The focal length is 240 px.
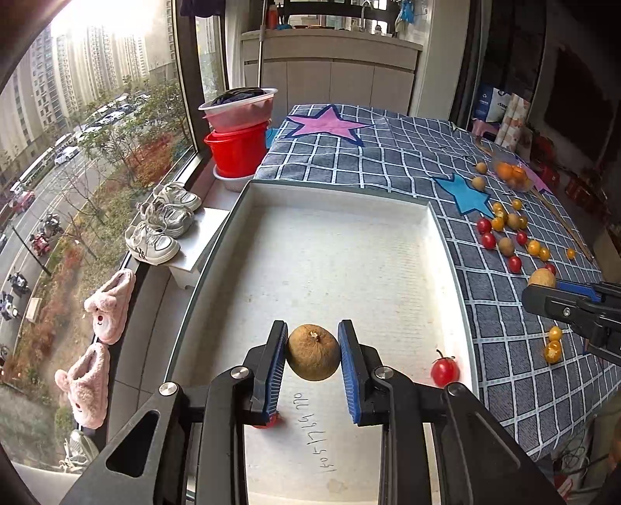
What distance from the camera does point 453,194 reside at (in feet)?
1.05

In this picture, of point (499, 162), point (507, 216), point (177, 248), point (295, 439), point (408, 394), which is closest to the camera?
point (408, 394)

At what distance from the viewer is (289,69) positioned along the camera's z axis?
117.0cm

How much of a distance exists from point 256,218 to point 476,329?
0.26 meters

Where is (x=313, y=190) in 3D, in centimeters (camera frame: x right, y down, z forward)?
(0.0, -8.2, 25.7)

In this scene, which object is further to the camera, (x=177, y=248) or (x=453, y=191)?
(x=177, y=248)

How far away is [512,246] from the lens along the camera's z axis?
23.3 cm

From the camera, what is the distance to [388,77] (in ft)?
3.88

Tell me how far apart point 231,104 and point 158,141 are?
1.718 ft

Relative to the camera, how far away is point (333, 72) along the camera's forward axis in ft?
3.89

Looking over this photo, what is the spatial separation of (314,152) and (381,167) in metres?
0.11

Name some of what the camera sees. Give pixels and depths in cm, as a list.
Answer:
- brown fruit [313,352]: 10.0 cm
- white tray [435,233]: 22.7 cm

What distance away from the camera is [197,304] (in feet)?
0.52

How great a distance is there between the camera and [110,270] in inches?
25.47

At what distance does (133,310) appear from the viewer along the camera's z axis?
61.8 cm

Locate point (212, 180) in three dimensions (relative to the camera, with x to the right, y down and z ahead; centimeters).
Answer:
(-56.7, -47.9, 120.1)

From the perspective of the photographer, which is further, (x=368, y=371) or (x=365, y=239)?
(x=365, y=239)

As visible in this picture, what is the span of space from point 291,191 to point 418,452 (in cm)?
25.8
